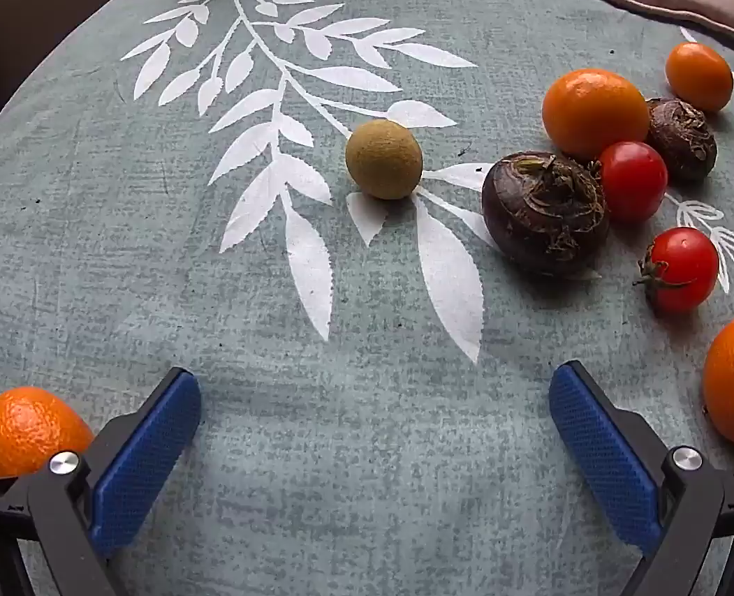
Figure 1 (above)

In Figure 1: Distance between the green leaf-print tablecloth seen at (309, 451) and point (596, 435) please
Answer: 7.0cm
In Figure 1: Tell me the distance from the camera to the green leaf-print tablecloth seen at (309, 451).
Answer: 10.6cm
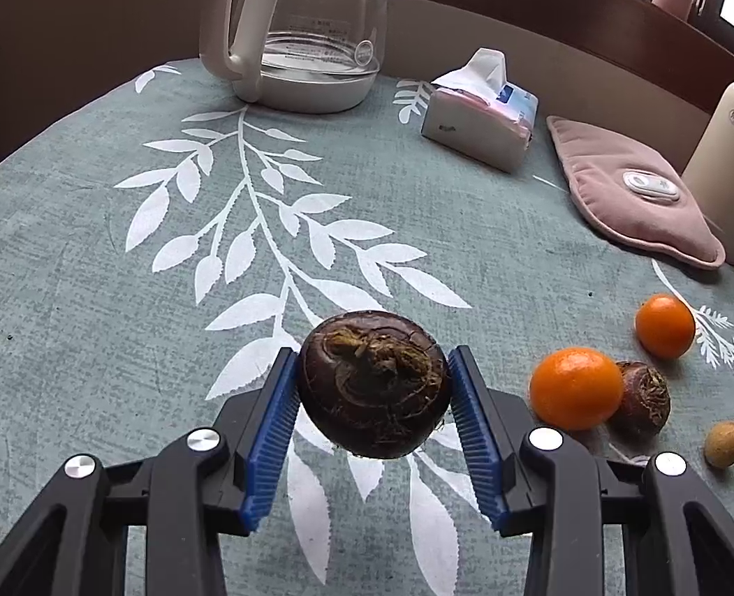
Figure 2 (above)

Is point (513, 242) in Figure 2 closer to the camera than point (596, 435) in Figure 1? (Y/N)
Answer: N
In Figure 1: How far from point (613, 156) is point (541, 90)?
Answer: 7.0cm
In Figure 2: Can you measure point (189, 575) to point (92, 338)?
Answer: 14.0cm
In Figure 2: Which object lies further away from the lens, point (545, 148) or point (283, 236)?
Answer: point (545, 148)
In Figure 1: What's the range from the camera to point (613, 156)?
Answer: 12.3cm
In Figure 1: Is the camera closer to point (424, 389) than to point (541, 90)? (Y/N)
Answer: Y
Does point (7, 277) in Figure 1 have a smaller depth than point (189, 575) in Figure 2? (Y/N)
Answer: N
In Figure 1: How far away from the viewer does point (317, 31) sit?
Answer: 20.5cm
